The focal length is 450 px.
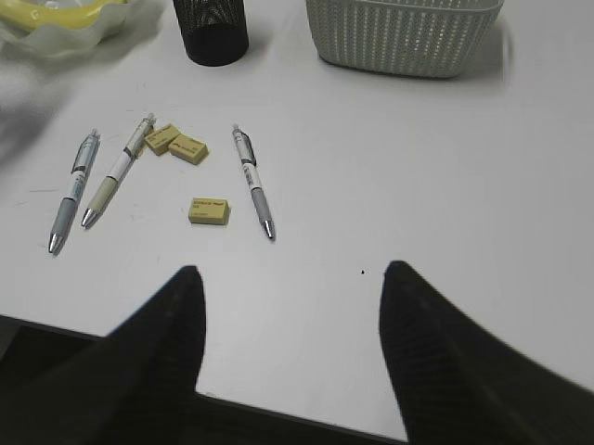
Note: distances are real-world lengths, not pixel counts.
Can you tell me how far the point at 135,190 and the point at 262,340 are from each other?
185mm

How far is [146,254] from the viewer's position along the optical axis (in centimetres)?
37.2

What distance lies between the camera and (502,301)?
337 mm

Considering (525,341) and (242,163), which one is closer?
(525,341)

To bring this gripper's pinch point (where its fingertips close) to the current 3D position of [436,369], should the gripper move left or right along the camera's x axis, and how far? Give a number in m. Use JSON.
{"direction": "right", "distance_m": 0.026}

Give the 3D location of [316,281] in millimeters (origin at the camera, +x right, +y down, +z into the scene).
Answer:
(13, 59, 352)

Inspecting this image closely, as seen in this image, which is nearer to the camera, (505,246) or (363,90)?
(505,246)

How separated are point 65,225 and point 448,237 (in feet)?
1.044

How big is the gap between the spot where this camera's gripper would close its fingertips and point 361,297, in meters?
0.231

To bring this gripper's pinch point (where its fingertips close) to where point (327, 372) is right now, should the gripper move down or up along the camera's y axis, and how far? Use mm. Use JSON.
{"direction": "down", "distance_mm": 89}

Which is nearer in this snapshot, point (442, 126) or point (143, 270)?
point (143, 270)

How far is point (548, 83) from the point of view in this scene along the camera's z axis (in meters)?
0.480

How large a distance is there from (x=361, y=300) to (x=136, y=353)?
277 millimetres

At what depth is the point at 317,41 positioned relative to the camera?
488 millimetres

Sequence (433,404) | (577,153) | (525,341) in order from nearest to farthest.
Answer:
(433,404) → (525,341) → (577,153)

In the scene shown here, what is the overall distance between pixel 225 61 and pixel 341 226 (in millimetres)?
252

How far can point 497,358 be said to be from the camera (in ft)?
0.252

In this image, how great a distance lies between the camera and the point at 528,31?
53.6 cm

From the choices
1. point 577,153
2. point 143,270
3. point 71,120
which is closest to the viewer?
point 143,270

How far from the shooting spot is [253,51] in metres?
0.529

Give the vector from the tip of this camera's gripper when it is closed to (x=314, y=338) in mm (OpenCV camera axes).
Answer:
(12, 70, 204)

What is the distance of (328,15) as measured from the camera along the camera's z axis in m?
0.451

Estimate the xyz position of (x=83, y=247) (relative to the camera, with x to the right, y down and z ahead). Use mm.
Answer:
(-178, 35, 378)

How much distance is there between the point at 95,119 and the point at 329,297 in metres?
0.307

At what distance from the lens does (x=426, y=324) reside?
89 mm

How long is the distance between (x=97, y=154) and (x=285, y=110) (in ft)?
0.615

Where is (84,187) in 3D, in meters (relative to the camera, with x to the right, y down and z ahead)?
(-0.194, -0.016, 0.415)
